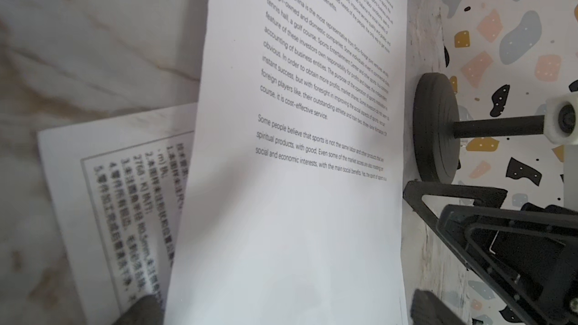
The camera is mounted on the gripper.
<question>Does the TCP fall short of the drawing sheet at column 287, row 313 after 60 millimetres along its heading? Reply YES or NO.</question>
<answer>NO.</answer>
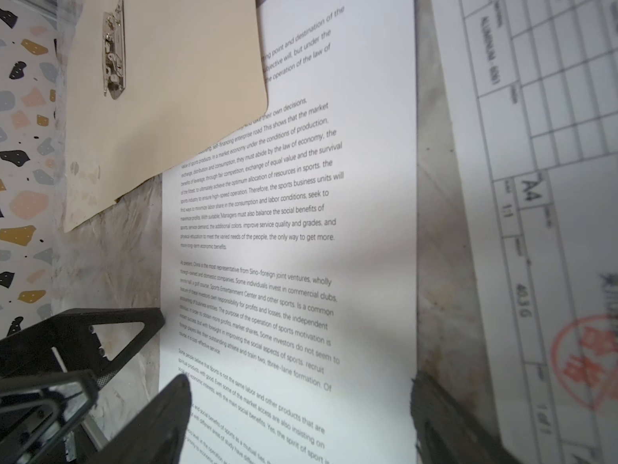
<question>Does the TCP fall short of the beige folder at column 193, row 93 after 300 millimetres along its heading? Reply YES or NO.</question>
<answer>NO.</answer>
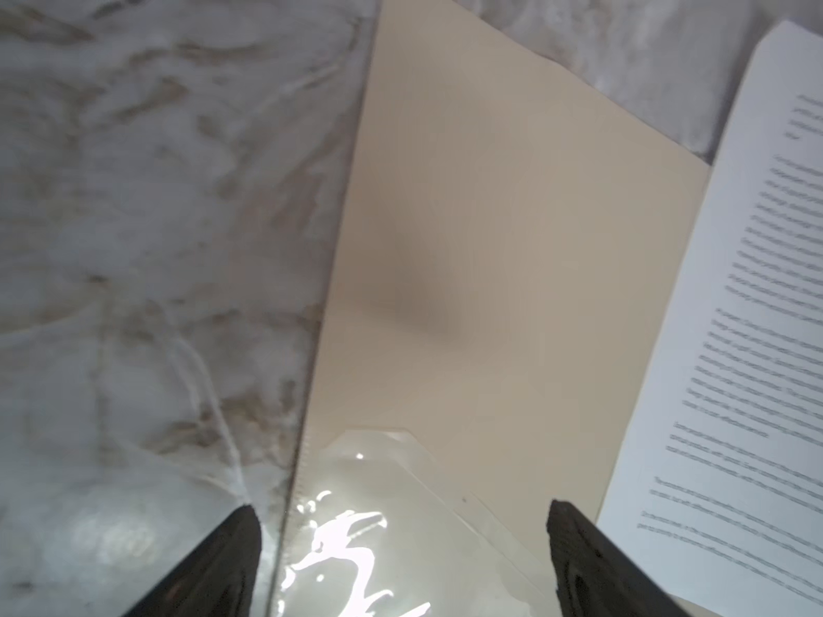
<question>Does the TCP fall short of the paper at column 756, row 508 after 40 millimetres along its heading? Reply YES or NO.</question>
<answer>YES.</answer>
